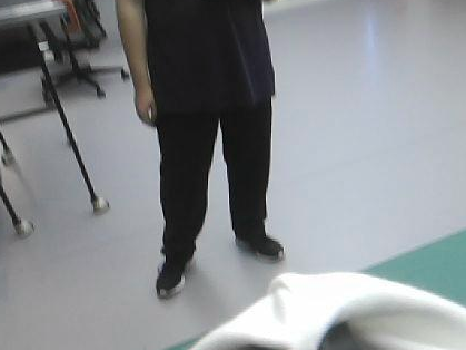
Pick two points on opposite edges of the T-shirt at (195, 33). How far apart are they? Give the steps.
True size ≈ 35.4 cm
Edge pixels: (148, 42), (263, 22)
Size in the image = √((263 - 148)² + (42 - 22)²) = 117 px
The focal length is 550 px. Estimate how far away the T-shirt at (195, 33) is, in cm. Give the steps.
Distance from the camera = focal length · true size / size in the image = 550 · 35.4 / 117 = 166.4 cm
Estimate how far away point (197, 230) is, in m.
2.055
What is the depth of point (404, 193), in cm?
251.2
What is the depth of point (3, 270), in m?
2.354
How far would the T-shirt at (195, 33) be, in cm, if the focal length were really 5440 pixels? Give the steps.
Distance from the camera = focal length · true size / size in the image = 5440 · 35.4 / 117 = 1645.9 cm
